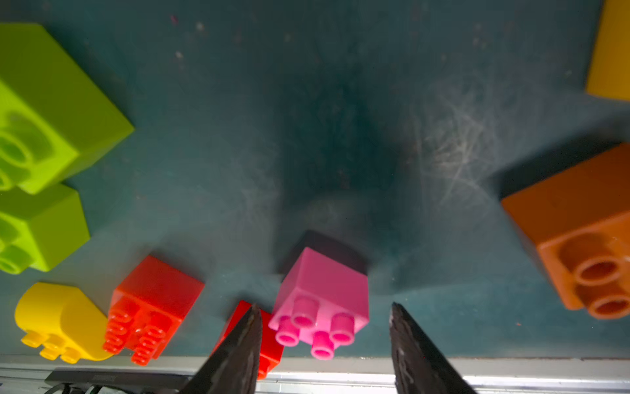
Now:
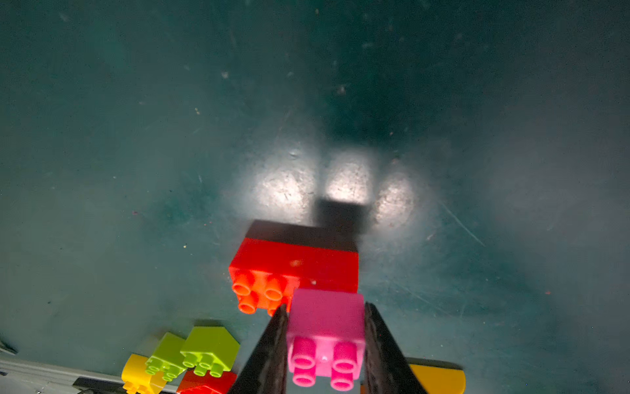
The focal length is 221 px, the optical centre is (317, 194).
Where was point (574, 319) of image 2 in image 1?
out of view
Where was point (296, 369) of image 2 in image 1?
moved
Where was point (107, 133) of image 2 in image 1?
out of view
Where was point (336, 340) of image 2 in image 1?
moved
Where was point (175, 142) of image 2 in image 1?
out of view
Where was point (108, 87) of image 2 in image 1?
out of view
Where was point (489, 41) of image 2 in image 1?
out of view
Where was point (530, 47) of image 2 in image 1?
out of view
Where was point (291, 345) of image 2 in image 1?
moved
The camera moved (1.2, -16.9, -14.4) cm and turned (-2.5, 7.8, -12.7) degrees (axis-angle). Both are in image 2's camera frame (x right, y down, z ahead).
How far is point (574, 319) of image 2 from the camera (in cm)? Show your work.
Match in image 1: out of view, so can't triangulate
Estimated depth ≈ 12.5 cm
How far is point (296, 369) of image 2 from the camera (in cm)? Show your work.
Match in image 1: it moved, so can't triangulate
Estimated depth ≈ 8.8 cm
